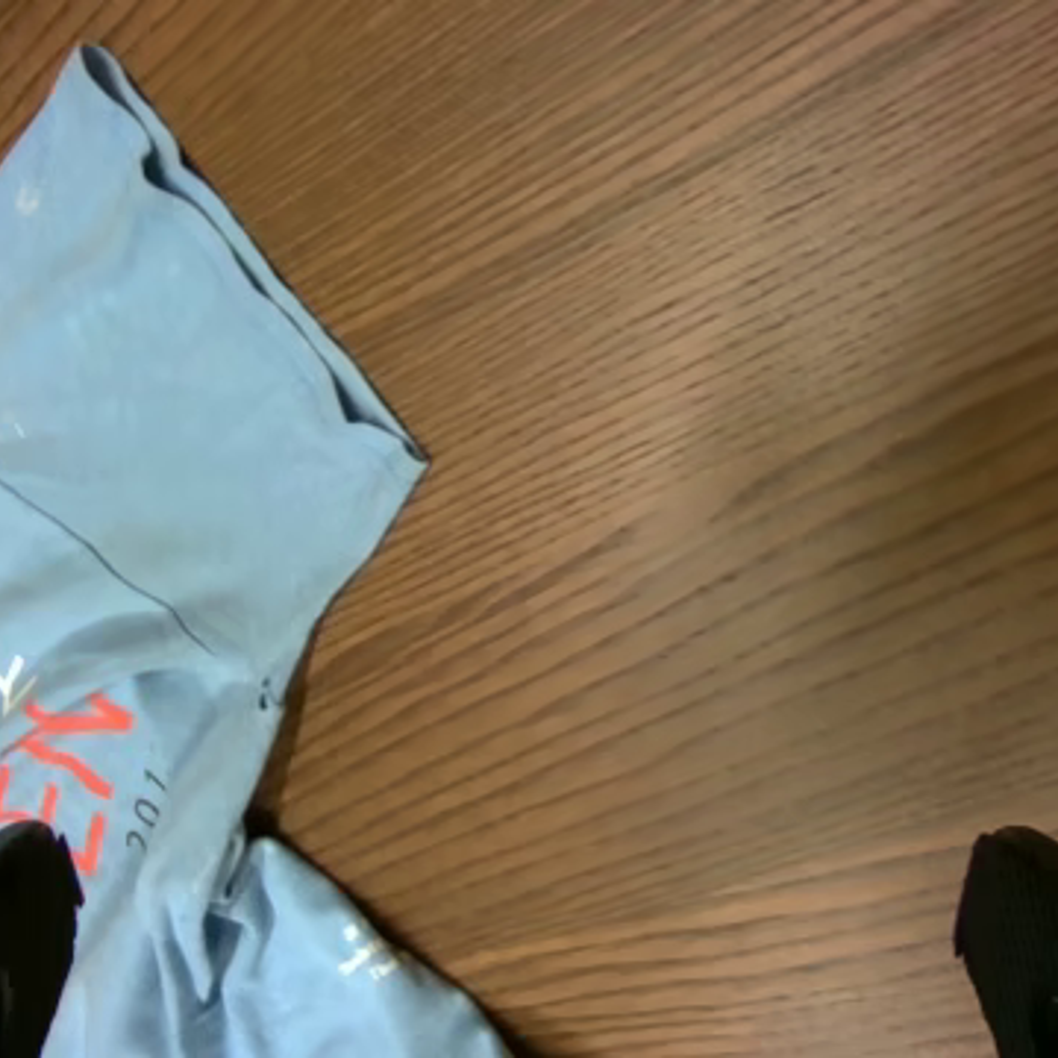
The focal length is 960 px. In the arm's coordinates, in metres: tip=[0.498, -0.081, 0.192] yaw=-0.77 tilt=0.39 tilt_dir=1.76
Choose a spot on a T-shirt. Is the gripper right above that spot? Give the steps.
T-shirt: pixel (60, 524)
Where the gripper would land: (739, 514)
Offset right in the image ~ -0.257 m
Offset up in the image ~ -0.022 m
Image right, in the arm's axes = (cos(yaw), sin(yaw)) = (cos(-0.77), sin(-0.77)) = (0.718, -0.696)
Image up, in the arm's axes = (-sin(yaw), cos(yaw)) = (0.696, 0.718)
Move = offset right * image right + offset up * image up = -0.257 * (0.718, -0.696) + (-0.022) * (0.696, 0.718) = (-0.200, 0.163) m
New position = tip + move = (0.498, -0.081) + (-0.200, 0.163) = (0.298, 0.082) m
Distance to move = sqrt((-0.200)**2 + 0.163**2) = 0.258 m
Lined up (within 0.02 m)? 0.258 >= 0.02, so no
